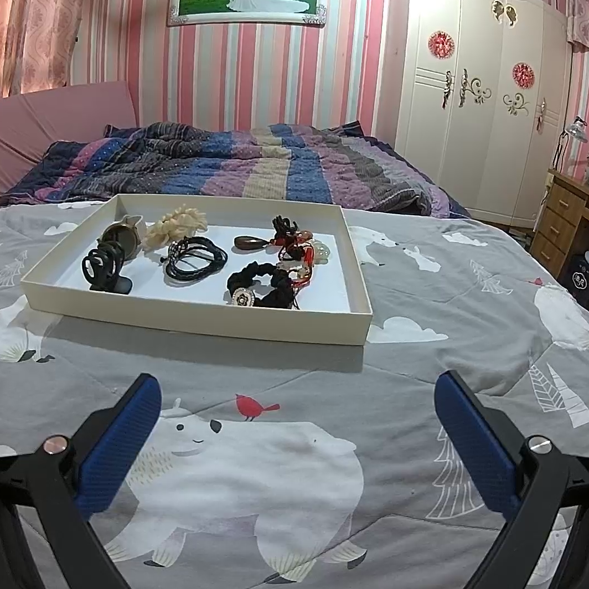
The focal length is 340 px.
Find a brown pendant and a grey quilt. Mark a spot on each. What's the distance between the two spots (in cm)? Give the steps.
Brown pendant: pixel (249, 242), depth: about 39.9 cm
Grey quilt: pixel (433, 299), depth: about 34.4 cm
Gap in the image plane: about 21.2 cm
Depth gap = 39.9 - 34.4 = 5.5 cm
Total distance = sqrt(gap in the image plane^2 + depth gap^2) = sqrt(21.2^2 + 5.5^2) = 21.9 cm
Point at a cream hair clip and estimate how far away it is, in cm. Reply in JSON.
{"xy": [179, 221], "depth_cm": 40.8}
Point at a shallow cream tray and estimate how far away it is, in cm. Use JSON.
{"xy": [195, 321], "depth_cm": 26.6}
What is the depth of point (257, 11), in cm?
221.9
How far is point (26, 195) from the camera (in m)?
1.168
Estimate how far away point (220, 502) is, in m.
0.157
